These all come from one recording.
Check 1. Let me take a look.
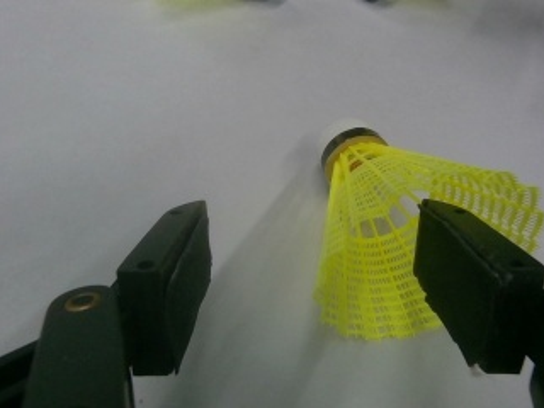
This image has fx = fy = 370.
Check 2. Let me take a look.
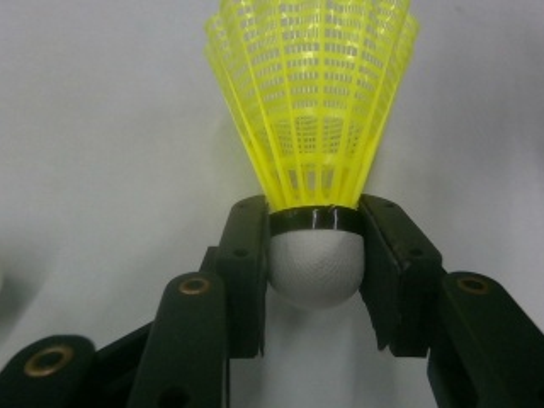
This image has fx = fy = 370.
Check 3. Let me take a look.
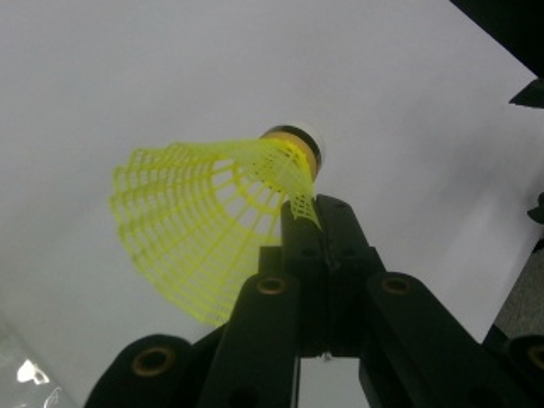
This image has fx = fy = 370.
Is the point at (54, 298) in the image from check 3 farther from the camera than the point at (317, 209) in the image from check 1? yes
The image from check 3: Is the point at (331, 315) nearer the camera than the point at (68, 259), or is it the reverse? the point at (331, 315)
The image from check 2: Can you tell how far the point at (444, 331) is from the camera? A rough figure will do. 7 cm
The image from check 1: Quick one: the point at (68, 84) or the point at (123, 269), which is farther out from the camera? the point at (68, 84)
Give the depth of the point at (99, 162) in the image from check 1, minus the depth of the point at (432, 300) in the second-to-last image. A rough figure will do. 7 cm
